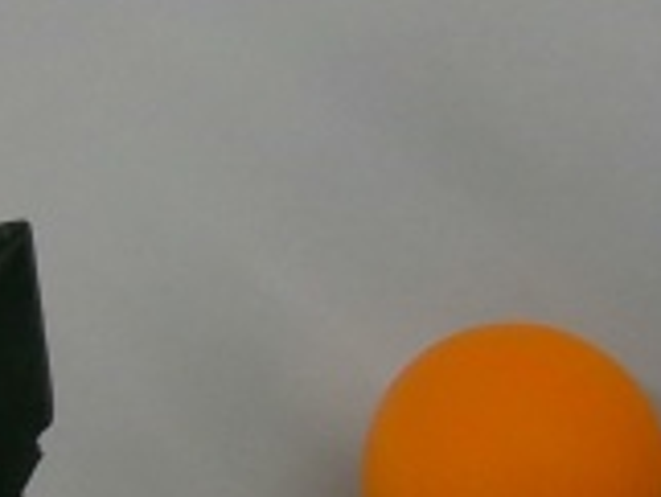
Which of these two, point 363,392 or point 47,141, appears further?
point 47,141

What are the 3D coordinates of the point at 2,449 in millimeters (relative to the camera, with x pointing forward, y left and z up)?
(79, 28, -17)

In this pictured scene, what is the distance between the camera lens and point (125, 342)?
15.5 cm

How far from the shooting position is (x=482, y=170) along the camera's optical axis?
0.161 m

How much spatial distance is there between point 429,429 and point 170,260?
68 millimetres

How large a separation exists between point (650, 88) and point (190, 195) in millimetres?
89

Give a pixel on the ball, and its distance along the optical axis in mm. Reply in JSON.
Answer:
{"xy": [519, 486], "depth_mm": 101}

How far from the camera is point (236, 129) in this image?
0.172 m

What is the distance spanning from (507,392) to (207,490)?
57 millimetres

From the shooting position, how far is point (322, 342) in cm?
15.0

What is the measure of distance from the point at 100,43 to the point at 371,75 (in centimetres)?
5.7

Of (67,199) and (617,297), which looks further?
(67,199)

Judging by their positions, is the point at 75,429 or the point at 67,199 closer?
the point at 75,429

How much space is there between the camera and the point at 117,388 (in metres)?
0.151

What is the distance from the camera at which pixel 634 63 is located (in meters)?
0.167

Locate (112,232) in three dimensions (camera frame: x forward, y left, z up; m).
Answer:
(0.165, 0.039, 0.003)

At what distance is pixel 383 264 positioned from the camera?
0.155 meters

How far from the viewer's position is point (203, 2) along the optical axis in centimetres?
18.7
